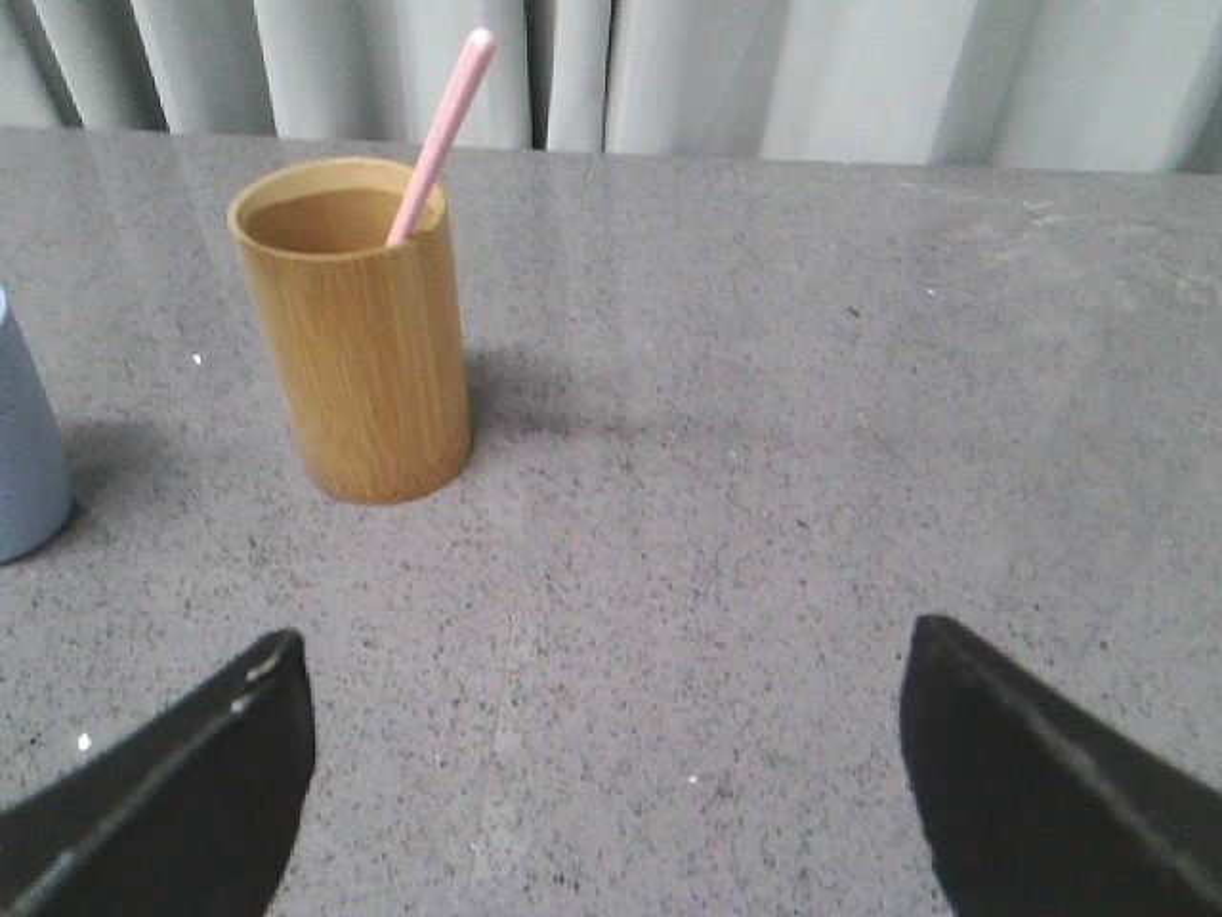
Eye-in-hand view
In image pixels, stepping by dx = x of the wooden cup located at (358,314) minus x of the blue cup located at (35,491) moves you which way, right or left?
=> Right.
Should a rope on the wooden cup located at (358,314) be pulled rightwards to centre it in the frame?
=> Yes.
